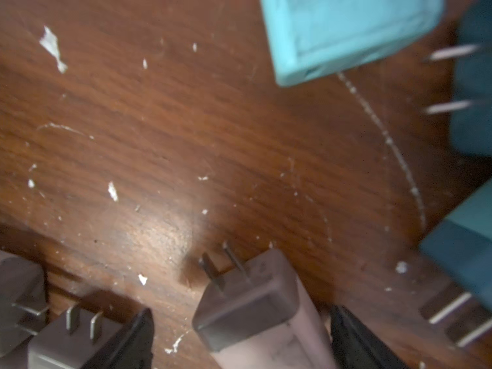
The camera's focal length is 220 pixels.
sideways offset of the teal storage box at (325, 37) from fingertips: right by 0.7 in
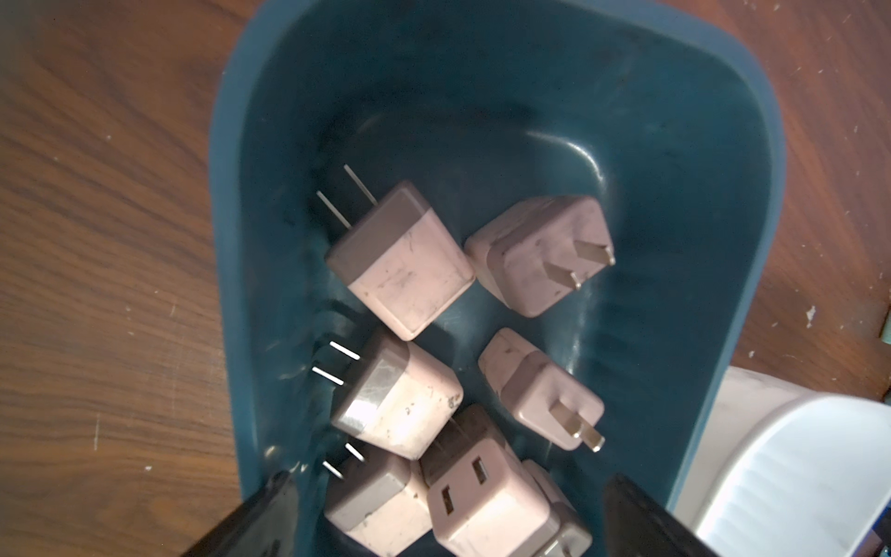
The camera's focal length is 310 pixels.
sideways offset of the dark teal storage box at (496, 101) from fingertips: right by 0.8 in
